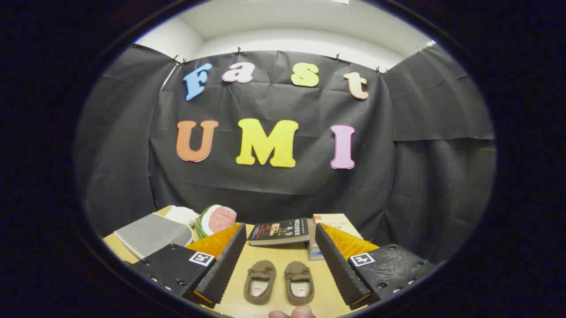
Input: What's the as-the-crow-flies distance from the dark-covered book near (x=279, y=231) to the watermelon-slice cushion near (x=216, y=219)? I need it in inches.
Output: Close to 11.1 inches.
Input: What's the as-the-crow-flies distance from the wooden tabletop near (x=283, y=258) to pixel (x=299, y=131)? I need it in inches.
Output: Close to 30.0 inches.
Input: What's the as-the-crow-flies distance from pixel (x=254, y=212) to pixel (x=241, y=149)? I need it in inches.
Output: Close to 17.5 inches.
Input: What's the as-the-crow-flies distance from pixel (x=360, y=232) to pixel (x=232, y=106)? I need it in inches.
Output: Close to 53.8 inches.
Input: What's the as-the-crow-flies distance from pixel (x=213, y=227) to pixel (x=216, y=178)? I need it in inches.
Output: Close to 16.3 inches.
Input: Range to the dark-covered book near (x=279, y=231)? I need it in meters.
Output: Roughly 0.544 meters from the viewpoint.
